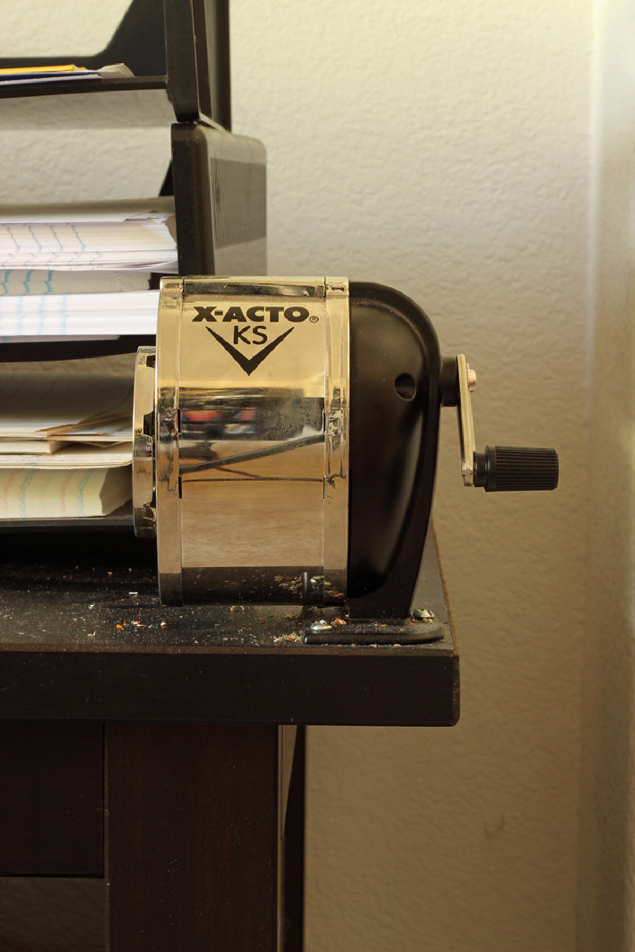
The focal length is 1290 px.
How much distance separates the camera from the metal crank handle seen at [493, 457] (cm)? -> 49.9 cm
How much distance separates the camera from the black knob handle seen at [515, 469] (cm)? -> 50.1 cm
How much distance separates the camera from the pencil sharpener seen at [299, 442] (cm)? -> 47.7 cm
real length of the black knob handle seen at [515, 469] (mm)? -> 32 mm
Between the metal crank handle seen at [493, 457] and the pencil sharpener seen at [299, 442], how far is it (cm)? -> 7.8 cm
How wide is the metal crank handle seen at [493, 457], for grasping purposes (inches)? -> 1.4 in
